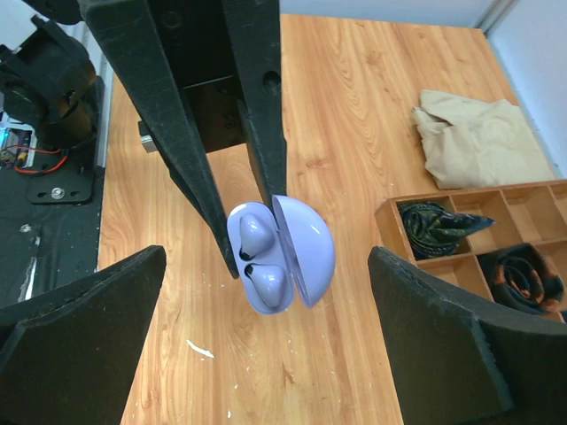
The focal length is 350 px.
1. If I wanted my jaws lined up with the lilac charging case at (302, 250), how far would I slide sideways?
0.6 inches right
2. distance from camera to the lilac charging case at (302, 250)?
a) 5.1 inches
b) 1.3 inches
c) 2.6 inches
d) 9.9 inches
a
